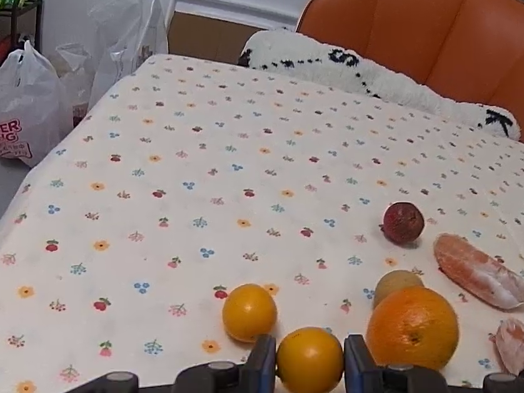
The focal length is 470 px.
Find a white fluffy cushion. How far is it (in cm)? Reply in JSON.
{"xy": [381, 81], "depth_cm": 71.9}
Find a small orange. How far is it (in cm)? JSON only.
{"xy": [310, 356], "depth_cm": 13.8}
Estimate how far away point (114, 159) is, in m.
0.274
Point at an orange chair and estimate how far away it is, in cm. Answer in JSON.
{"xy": [443, 24], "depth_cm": 76.7}
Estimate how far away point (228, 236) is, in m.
0.251
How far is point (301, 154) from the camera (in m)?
0.344
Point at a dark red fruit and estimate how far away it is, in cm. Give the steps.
Pixel: (404, 223)
Endpoints: (393, 242), (412, 203)
Span in pixels = √((412 - 393)² + (242 - 203)²) = 43 px
Physical span ≈ 2.7 cm
Distance from the camera = focal length · physical span / span in pixels = 470 · 2.7 / 43 = 29.5 cm
